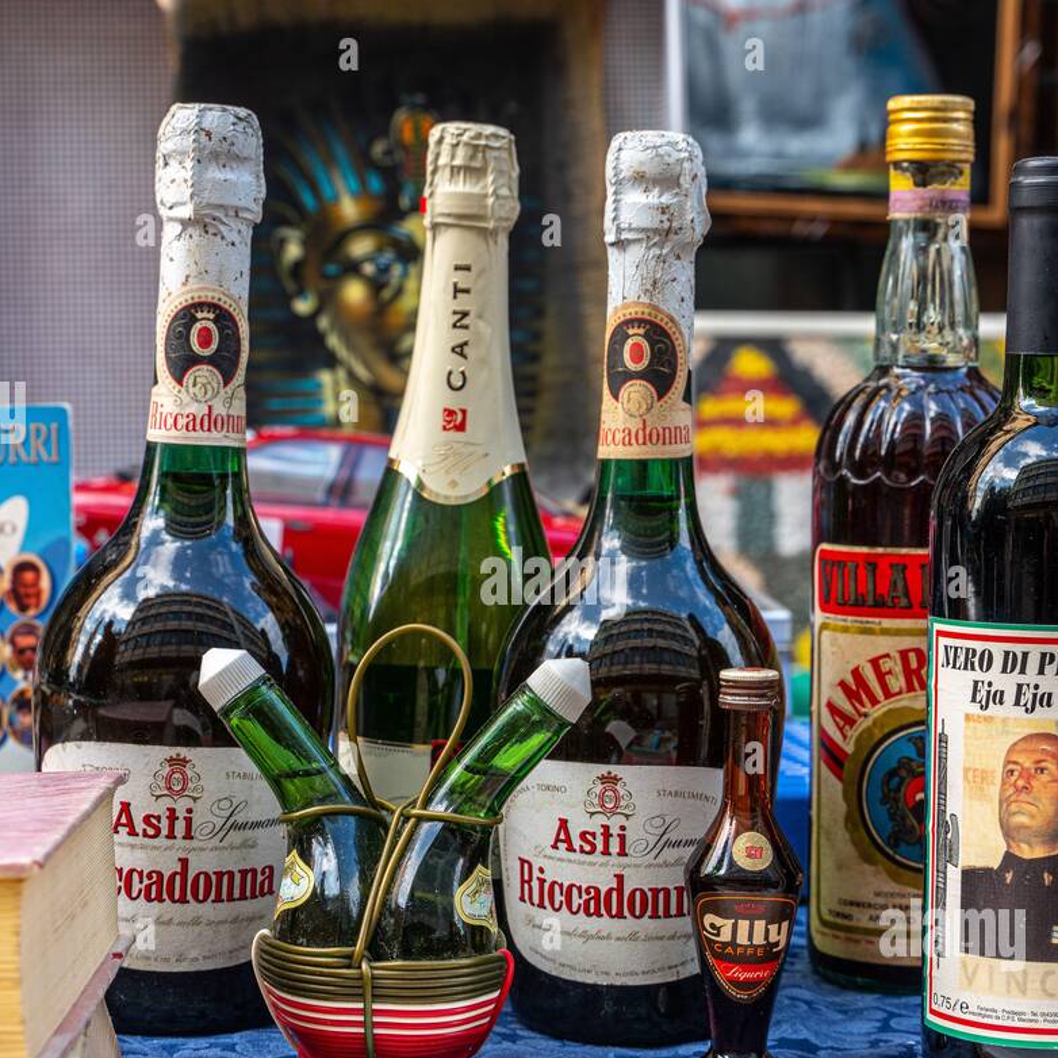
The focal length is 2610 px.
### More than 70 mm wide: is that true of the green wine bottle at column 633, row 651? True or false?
True.

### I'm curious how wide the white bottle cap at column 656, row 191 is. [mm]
About 36 mm.

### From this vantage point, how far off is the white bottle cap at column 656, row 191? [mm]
About 915 mm.

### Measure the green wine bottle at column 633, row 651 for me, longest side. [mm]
About 320 mm.

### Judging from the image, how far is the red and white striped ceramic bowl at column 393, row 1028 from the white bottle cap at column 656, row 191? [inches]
About 12.0 in.

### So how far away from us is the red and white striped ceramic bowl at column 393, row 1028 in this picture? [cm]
About 86.0 cm.

